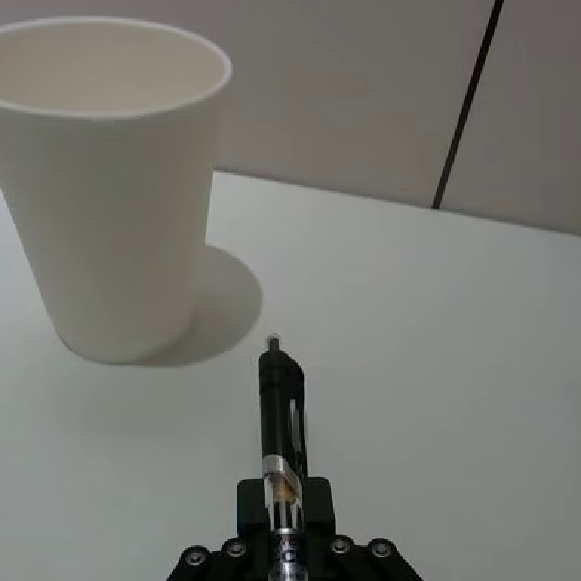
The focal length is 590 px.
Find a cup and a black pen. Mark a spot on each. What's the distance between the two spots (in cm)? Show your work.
Cup: at (110, 279), depth ≈ 21.4 cm
Black pen: at (280, 372), depth ≈ 18.4 cm
Difference in the image plane ≈ 6.9 cm
Depth difference = 21.4 − 18.4 = 3.0 cm
Straight-line distance = √(difference in the image plane² + depth difference²) = √(6.9² + 3.0²) = 7.5 cm
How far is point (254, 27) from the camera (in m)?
0.32
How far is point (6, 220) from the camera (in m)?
0.32
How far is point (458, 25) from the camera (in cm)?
29.4
